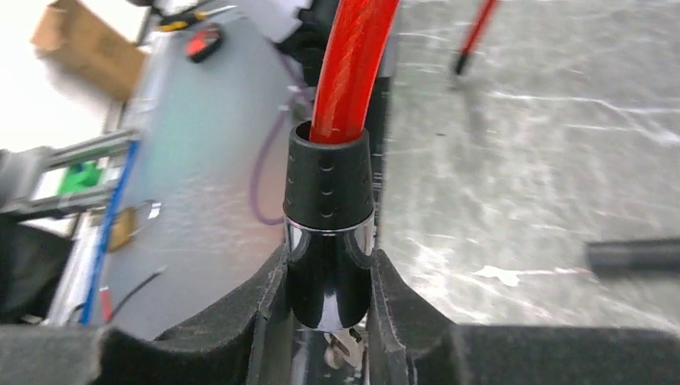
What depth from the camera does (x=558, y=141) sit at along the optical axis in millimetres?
390

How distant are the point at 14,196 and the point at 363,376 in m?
0.846

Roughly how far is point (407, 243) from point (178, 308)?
1.050 ft

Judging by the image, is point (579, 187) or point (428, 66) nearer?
point (579, 187)

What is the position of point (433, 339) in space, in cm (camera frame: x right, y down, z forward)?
(1.6, 2.5, 7.1)

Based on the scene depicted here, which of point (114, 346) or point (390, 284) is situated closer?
point (114, 346)

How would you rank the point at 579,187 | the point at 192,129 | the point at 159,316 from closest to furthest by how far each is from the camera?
1. the point at 579,187
2. the point at 159,316
3. the point at 192,129

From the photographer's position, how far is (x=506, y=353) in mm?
31

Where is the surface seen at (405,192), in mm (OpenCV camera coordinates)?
(71, 0, 452)

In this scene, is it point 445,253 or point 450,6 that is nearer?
point 445,253

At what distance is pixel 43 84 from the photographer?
93.42 inches

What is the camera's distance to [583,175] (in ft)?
1.199

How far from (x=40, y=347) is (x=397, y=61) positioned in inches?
21.67

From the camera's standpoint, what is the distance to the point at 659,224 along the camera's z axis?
0.320 metres

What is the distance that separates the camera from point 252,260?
1.687 feet

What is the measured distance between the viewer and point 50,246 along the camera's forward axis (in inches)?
34.77

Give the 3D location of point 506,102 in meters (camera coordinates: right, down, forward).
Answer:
(0.175, -0.094, 0.436)

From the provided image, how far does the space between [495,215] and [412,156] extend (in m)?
0.119

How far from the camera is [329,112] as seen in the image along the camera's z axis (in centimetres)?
10.0

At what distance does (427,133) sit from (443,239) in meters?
0.130

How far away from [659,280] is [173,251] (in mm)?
561

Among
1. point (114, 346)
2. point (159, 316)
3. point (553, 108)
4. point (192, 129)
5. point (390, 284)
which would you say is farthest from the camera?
point (192, 129)

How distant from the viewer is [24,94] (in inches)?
89.77
